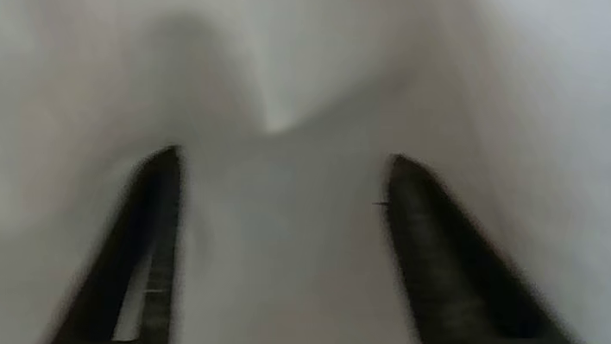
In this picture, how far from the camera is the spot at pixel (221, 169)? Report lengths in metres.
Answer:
0.115 m
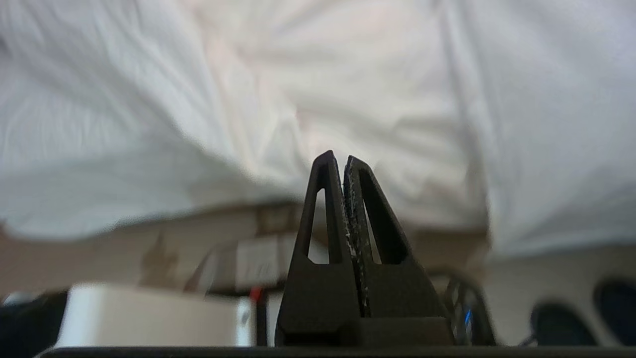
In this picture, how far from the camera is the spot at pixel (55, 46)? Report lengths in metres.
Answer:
0.549 m
